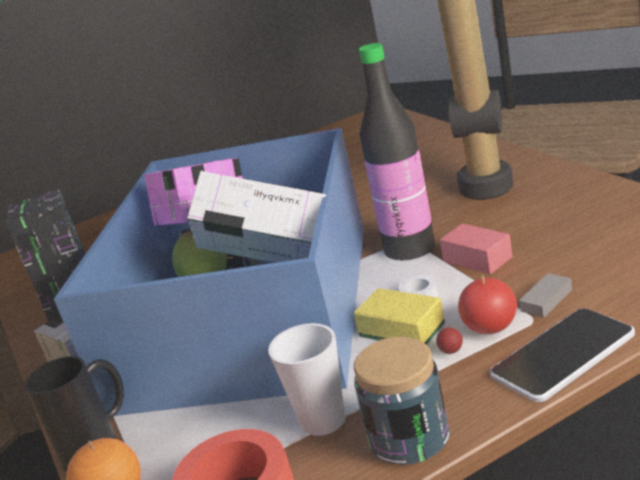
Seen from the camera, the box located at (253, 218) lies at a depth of 100.2 cm.
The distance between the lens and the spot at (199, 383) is 96.5 cm.
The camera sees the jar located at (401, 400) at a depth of 77.9 cm.
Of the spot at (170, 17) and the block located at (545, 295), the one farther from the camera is the spot at (170, 17).
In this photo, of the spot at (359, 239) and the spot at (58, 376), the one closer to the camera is the spot at (58, 376).
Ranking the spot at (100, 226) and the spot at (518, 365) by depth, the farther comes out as the spot at (100, 226).
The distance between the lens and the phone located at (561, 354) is 90.8 cm.
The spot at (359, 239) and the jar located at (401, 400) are 48.1 cm apart.
